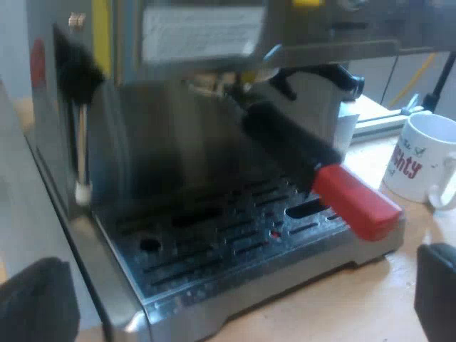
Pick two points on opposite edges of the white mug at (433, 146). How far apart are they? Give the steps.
Physical size: about 12.2 cm
Edges: (416, 201), (443, 117)
Apparent size = sqrt((443 - 416)^2 + (201 - 117)^2) = 88 px
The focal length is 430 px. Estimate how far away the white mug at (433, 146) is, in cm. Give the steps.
Distance from the camera = focal length * physical size / apparent size = 430 * 12.2 / 88 = 59.6 cm
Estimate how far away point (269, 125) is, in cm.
26.9
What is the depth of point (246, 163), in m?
0.46
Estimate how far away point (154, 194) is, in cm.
41.5
